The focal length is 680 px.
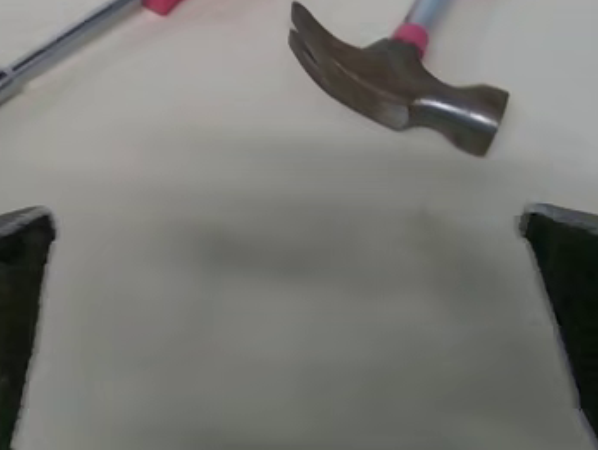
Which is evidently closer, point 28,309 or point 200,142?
point 28,309

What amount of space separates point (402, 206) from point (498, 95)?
4.5 cm

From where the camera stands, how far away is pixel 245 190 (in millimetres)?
171

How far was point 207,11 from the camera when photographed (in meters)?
0.212

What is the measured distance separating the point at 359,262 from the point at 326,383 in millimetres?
33

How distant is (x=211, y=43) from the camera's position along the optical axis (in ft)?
0.668

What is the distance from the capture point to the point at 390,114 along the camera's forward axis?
185mm

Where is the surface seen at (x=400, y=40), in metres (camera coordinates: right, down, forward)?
(0.029, -0.054, 0.198)

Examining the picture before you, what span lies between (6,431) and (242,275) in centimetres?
8.2

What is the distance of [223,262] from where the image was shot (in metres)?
0.156

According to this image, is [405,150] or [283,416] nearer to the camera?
[283,416]

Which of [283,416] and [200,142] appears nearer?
[283,416]

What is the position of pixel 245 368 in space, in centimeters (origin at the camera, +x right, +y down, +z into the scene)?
(-1.1, 2.9, 13.8)

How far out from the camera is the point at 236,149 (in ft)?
0.589

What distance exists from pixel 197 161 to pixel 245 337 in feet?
0.182

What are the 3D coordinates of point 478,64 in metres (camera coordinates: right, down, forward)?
(0.052, -0.048, 0.201)

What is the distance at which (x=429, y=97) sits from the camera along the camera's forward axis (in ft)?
0.600

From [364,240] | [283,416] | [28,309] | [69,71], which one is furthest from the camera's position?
[69,71]

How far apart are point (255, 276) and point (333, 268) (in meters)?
0.018

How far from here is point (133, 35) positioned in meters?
0.204

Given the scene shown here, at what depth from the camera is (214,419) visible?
127 millimetres

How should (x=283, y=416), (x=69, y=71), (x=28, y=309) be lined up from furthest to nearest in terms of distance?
(x=69, y=71)
(x=283, y=416)
(x=28, y=309)

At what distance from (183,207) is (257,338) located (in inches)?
1.66
